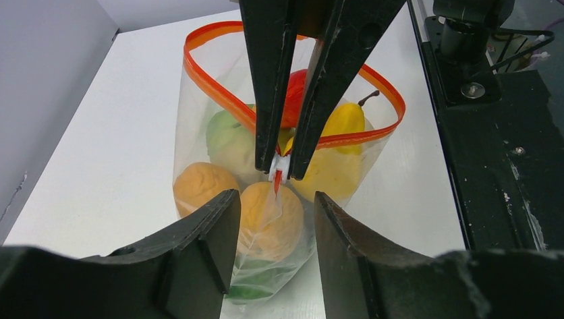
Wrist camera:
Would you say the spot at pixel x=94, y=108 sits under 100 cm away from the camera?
yes
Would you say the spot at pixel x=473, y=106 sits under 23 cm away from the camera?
no
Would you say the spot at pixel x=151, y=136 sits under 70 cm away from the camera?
yes
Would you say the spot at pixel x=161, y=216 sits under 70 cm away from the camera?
yes
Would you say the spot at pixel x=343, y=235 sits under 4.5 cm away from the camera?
no
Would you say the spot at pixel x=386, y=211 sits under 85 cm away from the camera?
yes
